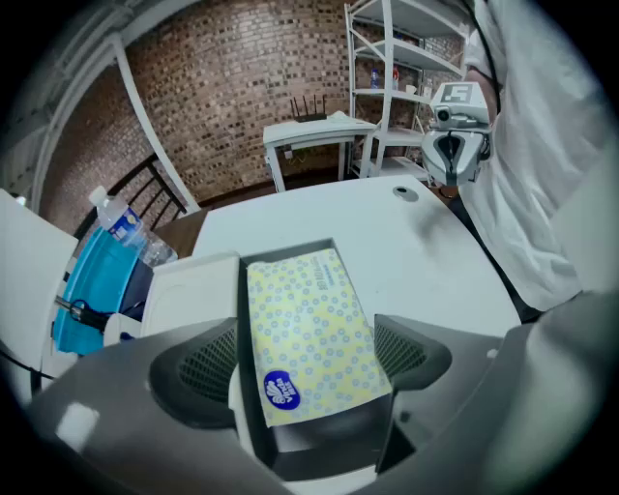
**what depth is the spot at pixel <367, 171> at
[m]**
1.149

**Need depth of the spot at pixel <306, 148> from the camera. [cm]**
151.7

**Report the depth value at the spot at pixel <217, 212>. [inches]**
13.7

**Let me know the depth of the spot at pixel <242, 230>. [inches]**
11.6

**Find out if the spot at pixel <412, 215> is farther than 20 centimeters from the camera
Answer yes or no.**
yes

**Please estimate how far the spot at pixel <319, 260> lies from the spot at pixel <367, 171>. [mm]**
1304

